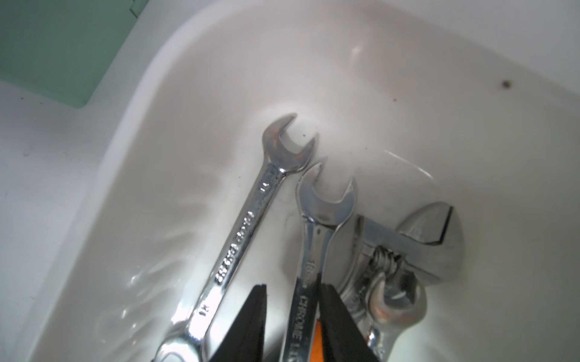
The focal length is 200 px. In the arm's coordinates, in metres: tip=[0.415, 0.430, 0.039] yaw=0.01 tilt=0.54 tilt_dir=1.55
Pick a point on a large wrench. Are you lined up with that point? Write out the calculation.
Large wrench: at (182, 344)
Spot straight below the gripper: (289, 285)
Error right in the picture ≈ -0.059 m
Error up in the picture ≈ -0.033 m
Picture right, in the arm's axes = (cos(yaw), sin(yaw)) = (cos(0.01), sin(0.01)) = (1.000, 0.010)
Picture up, in the arm's axes = (-sin(yaw), cos(yaw)) = (-0.010, 1.000)
Move = error right · picture right + error up · picture up = -0.059 · (1.000, 0.010) + (-0.033) · (-0.010, 1.000) = (-0.059, -0.034) m
Goal = tip + move = (0.415, 0.430) + (-0.059, -0.034) = (0.356, 0.396) m
Length of the move = √((-0.059)² + (-0.034)²) = 0.068 m
Lined up (within 0.02 m)? 0.068 ≥ 0.02, so no
